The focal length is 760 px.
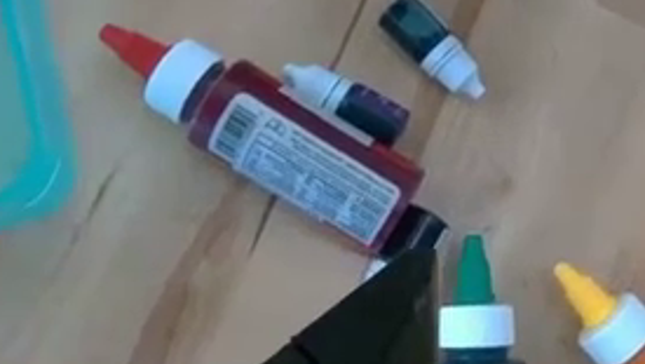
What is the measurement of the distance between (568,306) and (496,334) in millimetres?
48

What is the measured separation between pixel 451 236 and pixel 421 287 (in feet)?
0.664

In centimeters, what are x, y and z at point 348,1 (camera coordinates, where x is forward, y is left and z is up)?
(30.6, -1.1, 7.2)

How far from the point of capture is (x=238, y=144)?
26.5cm

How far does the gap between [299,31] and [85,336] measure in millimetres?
132

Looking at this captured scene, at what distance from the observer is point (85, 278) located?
28.6 centimetres

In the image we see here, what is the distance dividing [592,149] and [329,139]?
11.3cm

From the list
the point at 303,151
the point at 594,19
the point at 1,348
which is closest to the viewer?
the point at 303,151

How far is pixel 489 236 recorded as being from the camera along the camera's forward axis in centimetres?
29.0

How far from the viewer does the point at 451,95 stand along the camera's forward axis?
0.300 m

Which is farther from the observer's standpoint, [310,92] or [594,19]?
[594,19]

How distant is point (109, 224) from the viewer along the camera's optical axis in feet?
0.950

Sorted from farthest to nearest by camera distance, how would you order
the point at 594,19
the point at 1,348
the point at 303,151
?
the point at 594,19, the point at 1,348, the point at 303,151

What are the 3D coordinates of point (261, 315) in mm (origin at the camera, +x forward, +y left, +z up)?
(284, 20, -47)

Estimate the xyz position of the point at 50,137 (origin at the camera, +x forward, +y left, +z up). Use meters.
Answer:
(0.295, 0.093, 0.016)

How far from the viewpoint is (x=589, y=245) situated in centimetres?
29.0

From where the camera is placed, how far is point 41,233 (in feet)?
0.947

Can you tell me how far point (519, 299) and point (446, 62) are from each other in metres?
0.095

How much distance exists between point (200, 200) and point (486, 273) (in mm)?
107

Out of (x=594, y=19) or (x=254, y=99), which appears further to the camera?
(x=594, y=19)

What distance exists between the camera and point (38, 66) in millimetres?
299

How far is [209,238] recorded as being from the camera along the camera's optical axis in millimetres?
289

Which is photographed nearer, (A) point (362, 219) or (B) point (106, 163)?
(A) point (362, 219)
